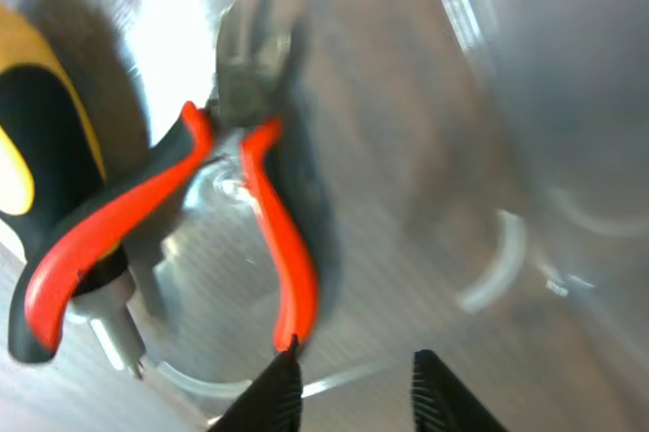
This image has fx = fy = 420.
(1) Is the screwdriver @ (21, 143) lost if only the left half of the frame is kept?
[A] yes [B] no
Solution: B
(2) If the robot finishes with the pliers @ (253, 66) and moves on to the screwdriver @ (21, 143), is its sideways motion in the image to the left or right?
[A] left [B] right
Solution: A
